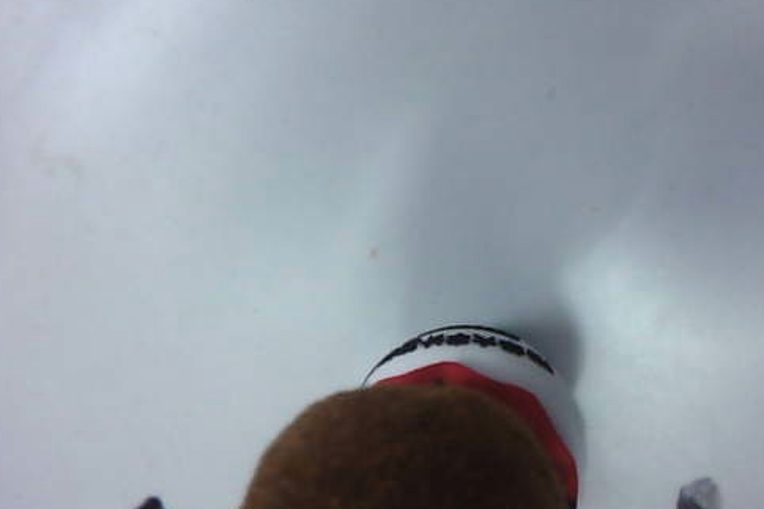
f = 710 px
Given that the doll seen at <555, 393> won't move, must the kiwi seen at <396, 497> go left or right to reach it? Right
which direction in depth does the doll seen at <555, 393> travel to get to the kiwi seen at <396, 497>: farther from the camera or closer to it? Closer
